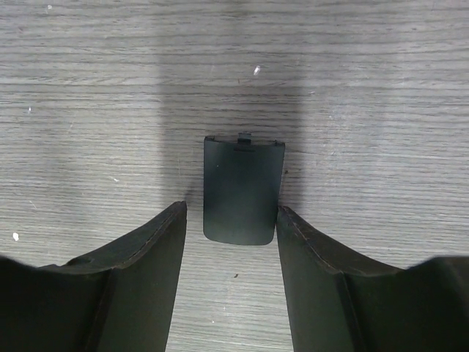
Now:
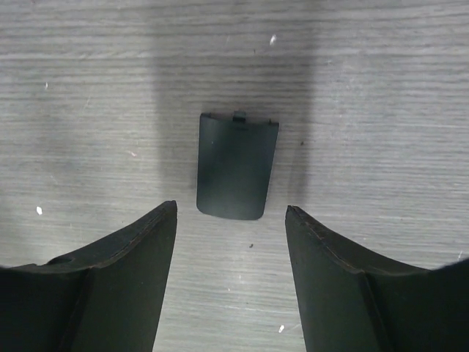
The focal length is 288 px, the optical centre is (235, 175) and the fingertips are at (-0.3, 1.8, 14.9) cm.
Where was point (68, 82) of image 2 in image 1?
[52, 107]
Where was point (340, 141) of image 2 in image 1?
[325, 171]
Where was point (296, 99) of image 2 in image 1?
[280, 128]
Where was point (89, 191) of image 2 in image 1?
[68, 217]
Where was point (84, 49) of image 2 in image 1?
[70, 75]
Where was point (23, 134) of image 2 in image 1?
[3, 157]
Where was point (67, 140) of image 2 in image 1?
[49, 164]
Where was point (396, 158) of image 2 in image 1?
[380, 187]
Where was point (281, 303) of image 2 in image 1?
[267, 337]
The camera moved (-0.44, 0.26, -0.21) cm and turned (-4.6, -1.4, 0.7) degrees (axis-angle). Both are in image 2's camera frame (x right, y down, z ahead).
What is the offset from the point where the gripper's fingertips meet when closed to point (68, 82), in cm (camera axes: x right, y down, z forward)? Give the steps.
In image 1: (52, 107)
Lens distortion: small
Corrected for the turn = (52, 107) rotated by (4.6, 1.4, -0.7) degrees = (57, 86)
Disparity in x = 57 − 68 = -11 px
Pixels from centre = 57 − 235 = -178 px
Depth = (focal length × move right − pixels from centre × move ahead) / disparity = (288 × (-0.44) − (-178) × (-0.21)) / (-11) = (-126.72 − 37.38) / (-11) = -164.1 / (-11) = 14.9 cm
Right of the camera ≈ -8.8 cm
Down from the camera ≈ -4.9 cm
Offset = (right, down, depth) − fingertips = (-8.8, -4.9, 14.9) − (-0.3, 1.8, 14.9) = (-8.5, -6.7, 0.0) cm
Is that point where the fingertips would close? no
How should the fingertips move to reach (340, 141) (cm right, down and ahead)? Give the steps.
In image 1: (325, 171)
Lens distortion: small
Corrected for the turn = (325, 171) rotated by (4.6, 1.4, -0.7) degrees = (333, 147)
Disparity in x = 333 − 340 = -7 px, too small to triangulate
Depth ≈ 14.1 cm
Right of the camera = (x − centre x) × depth / focal length = (340 − 235) × 14.1 / 288 = 5.1 cm
Down from the camera = (y − centre y) × depth / focal length = (141 − 175) × 14.1 / 288 = -1.7 cm
Offset = (right, down, depth) − fingertips = (5.1, -1.7, 14.1) − (-0.3, 1.8, 14.9) = (5.4, -3.5, -0.8) cm
Is that point where the fingertips would close? no
